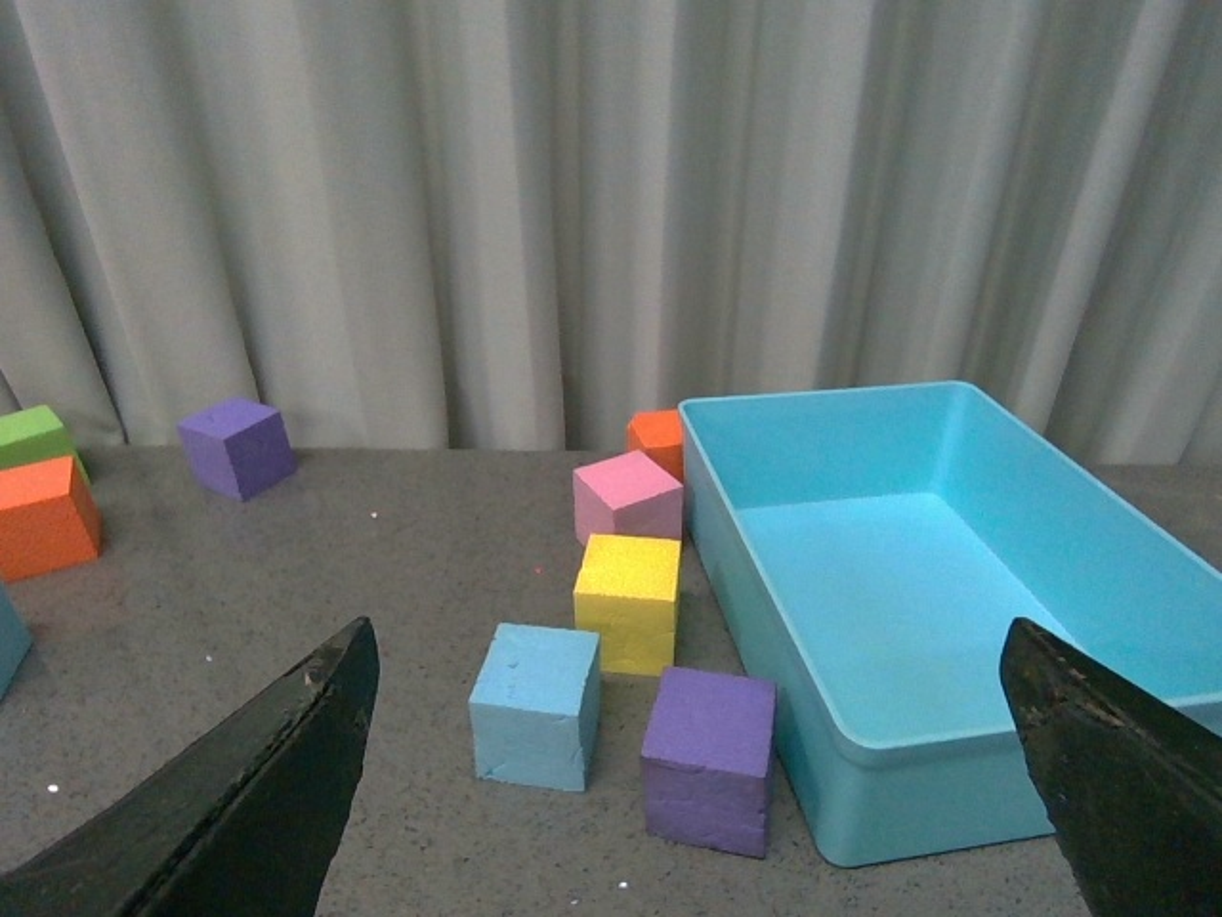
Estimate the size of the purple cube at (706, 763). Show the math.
Actual size ≈ 8.2 cm
Endpoints: (701, 847), (712, 672)
Size in pixels = √((712 − 701)² + (847 − 672)²) = 175 px
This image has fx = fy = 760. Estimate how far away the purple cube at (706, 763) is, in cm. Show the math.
Depth = focal length × actual size / size in pixels = 760 × 8.2 / 175 = 35.6 cm
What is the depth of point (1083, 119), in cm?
60.0
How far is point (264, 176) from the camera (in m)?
0.609
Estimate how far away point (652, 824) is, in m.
0.368
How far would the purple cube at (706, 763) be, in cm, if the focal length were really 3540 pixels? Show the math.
Depth = focal length × actual size / size in pixels = 3540 × 8.2 / 175 = 165.9 cm
